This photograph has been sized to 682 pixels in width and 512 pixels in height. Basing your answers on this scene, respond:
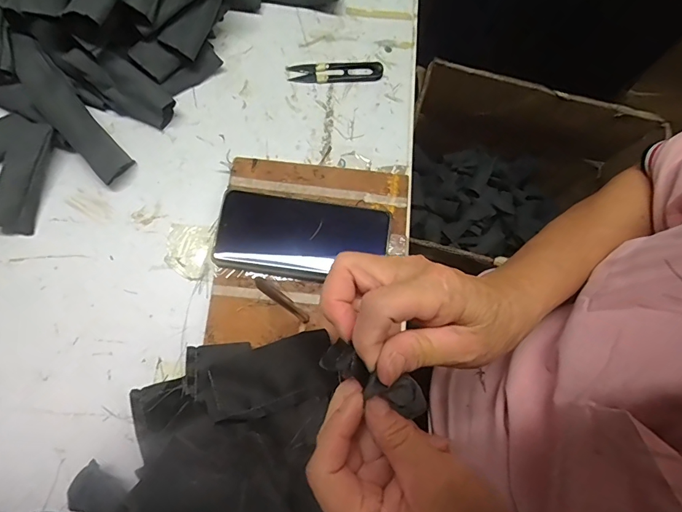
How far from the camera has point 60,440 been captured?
36.2 cm

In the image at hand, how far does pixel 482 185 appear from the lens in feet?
3.11

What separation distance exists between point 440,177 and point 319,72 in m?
0.55

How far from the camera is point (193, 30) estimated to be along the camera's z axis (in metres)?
0.41

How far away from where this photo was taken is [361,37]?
0.46 metres

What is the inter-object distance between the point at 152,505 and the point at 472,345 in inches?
11.55

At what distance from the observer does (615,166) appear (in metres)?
0.87

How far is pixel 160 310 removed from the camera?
0.40m

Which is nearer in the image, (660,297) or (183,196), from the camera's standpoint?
(660,297)

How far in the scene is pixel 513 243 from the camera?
1.03 m

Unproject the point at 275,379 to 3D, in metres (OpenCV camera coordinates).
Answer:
(-0.056, 0.105, 0.355)

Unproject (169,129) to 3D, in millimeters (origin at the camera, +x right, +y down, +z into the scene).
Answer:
(-177, -131, 436)

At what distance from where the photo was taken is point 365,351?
0.20 m

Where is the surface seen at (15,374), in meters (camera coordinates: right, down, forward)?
(-0.288, 0.104, 0.372)

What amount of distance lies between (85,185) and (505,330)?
0.41 metres

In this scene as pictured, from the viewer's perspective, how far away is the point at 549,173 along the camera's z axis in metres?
0.98

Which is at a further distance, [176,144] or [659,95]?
[659,95]

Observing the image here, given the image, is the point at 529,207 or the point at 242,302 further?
the point at 529,207

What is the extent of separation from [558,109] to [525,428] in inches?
26.38

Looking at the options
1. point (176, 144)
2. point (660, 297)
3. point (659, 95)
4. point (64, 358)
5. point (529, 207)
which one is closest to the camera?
point (660, 297)

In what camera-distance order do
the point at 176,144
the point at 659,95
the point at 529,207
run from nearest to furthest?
the point at 176,144 → the point at 659,95 → the point at 529,207

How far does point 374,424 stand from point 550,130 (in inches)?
32.63

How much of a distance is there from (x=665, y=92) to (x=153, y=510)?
1001mm
